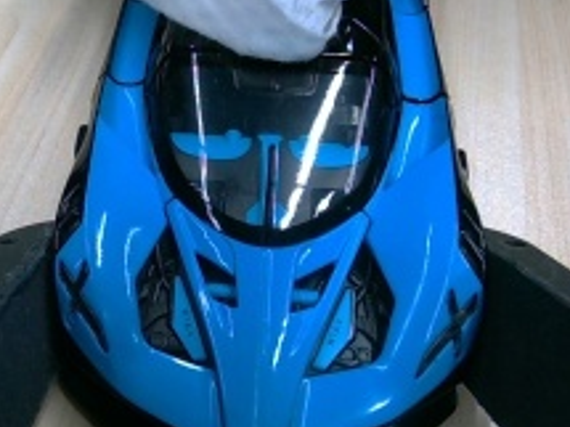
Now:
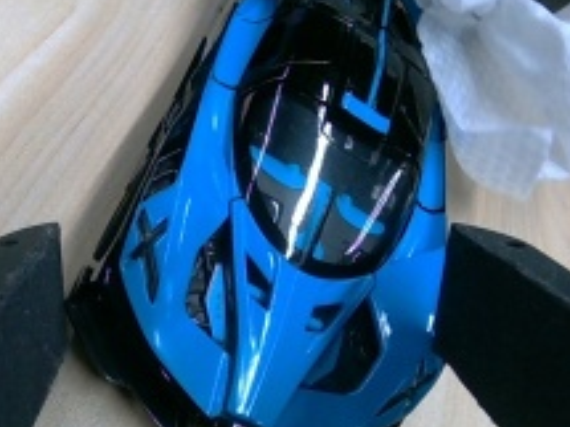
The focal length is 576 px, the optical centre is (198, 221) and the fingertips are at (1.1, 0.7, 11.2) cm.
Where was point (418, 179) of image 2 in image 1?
[396, 74]
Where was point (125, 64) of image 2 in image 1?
[79, 64]
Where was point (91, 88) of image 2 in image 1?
[48, 100]
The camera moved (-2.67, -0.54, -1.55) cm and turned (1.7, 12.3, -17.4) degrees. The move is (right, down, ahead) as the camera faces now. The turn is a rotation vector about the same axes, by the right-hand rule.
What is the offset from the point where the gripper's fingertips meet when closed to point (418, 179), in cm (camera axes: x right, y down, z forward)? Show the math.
In image 1: (396, 74)
Lens distortion: small
Without the rotation = (396, 74) rotated by (-1.7, -12.3, 17.4) degrees = (296, 143)
Shift in x = 296 - 418 = -122 px
Pixels from centre = 296 - 198 = 98 px
Depth = (focal length * move right - pixels from centre * move ahead) / shift = (576 * (-2.67) - 98 * (-1.55)) / (-122) = (-1537.92 - (-151.9)) / (-122) = -1386.02 / (-122) = 11.4 cm
Right of the camera = (x - centre x) * depth / focal length = (418 - 198) * 11.4 / 576 = 4.4 cm
Down from the camera = (y - centre y) * depth / focal length = (179 - 221) * 11.4 / 576 = -0.8 cm
Offset = (right, down, depth) - fingertips = (4.4, -0.8, 11.4) - (1.1, 0.7, 11.2) = (3.3, -1.5, 0.2) cm
Between the fingers? maybe
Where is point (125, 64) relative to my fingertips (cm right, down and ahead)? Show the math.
In image 1: (79, 64)
Lens distortion: small
Without the rotation = (79, 64) rotated by (-1.7, -12.3, 17.4) degrees = (0, 24)
Shift in x = 0 - 125 = -125 px
Pixels from centre = 0 - 198 = -198 px
Depth = (focal length * move right - pixels from centre * move ahead) / shift = (576 * (-2.67) - (-198) * (-1.55)) / (-125) = (-1537.92 - 306.9) / (-125) = -1844.82 / (-125) = 14.8 cm
Right of the camera = (x - centre x) * depth / focal length = (125 - 198) * 14.8 / 576 = -1.9 cm
Down from the camera = (y - centre y) * depth / focal length = (64 - 221) * 14.8 / 576 = -4.0 cm
Offset = (right, down, depth) - fingertips = (-1.9, -4.0, 14.8) - (1.1, 0.7, 11.2) = (-3.0, -4.7, 3.6) cm
Between the fingers? no
